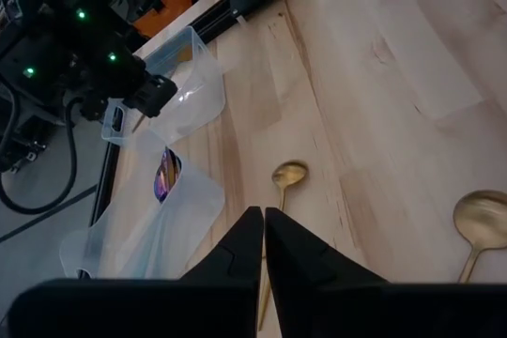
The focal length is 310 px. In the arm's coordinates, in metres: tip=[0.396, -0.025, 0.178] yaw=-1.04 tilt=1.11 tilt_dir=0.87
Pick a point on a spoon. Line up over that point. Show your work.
Spoon: pixel (488, 215)
Spot straight below the gripper: (389, 317)
Gap right in the image ≈ 0.085 m
Gap up in the image ≈ 0.050 m
Image right, in the arm's axes = (cos(yaw), sin(yaw)) = (cos(-1.04), sin(-1.04)) = (0.506, -0.862)
Image up, in the arm's axes = (-sin(yaw), cos(yaw)) = (0.862, 0.506)
Move = gap right · image right + gap up · image up = 0.085 · (0.506, -0.862) + 0.050 · (0.862, 0.506) = (0.086, -0.048) m
New position = tip + move = (0.396, -0.025) + (0.086, -0.048) = (0.482, -0.073) m
Length of the move = √(0.086² + (-0.048)²) = 0.098 m
Already lined up (within 0.02 m)? 0.098 ≥ 0.02, so no
